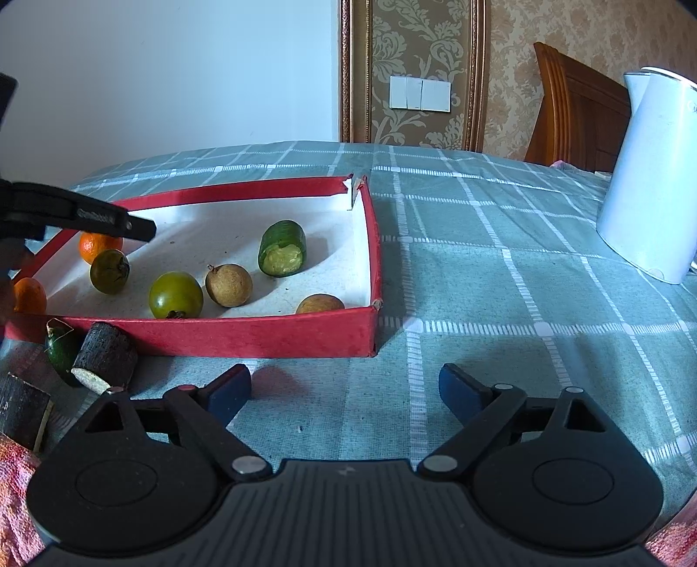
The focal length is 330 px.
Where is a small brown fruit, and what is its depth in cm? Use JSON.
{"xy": [228, 282], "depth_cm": 18.9}
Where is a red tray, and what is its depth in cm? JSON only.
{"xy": [216, 225], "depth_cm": 29.2}
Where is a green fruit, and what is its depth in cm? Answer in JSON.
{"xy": [175, 292], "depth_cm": 17.2}
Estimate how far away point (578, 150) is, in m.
0.791
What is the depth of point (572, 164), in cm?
80.5
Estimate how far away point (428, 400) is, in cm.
14.9
